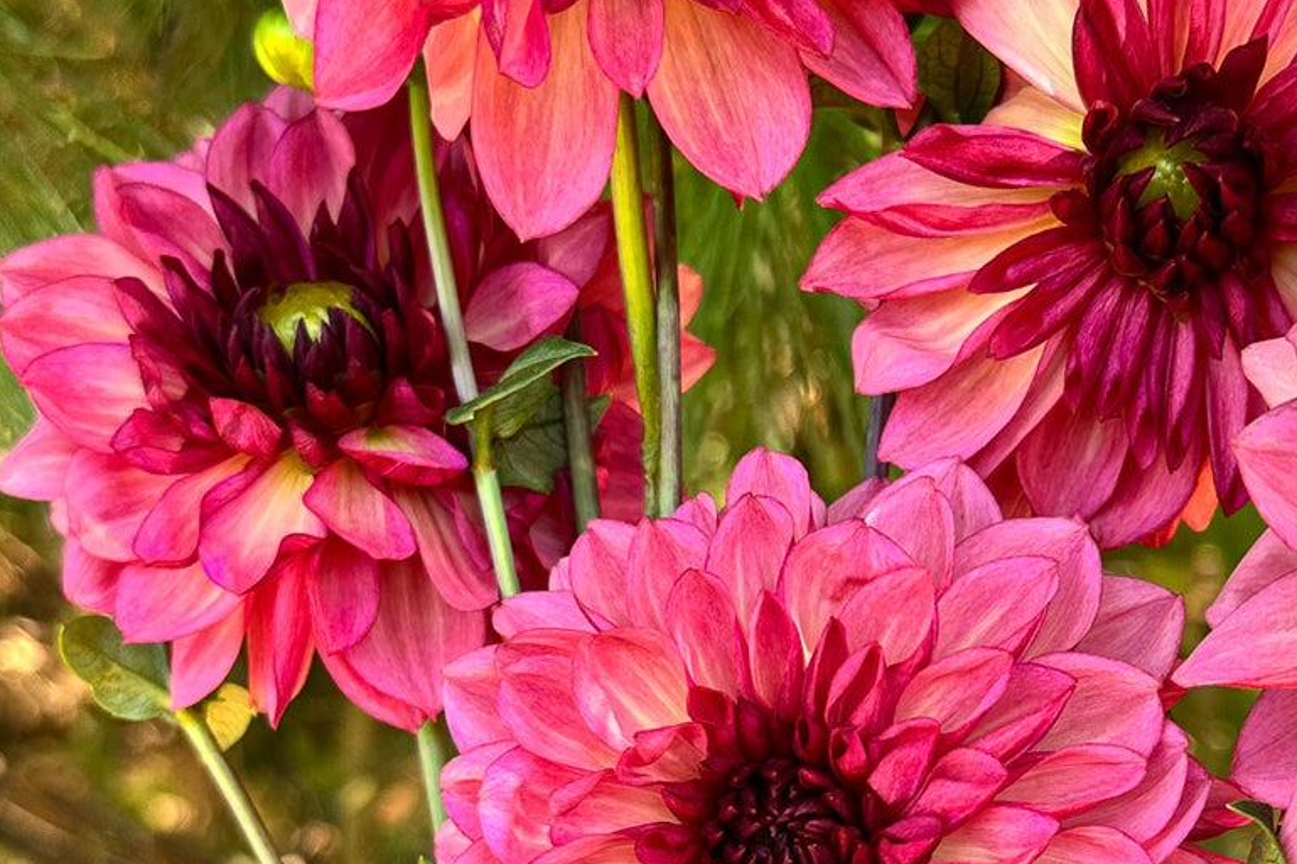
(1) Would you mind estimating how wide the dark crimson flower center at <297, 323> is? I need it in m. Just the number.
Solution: 0.044
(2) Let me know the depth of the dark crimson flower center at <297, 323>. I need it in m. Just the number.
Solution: 0.364
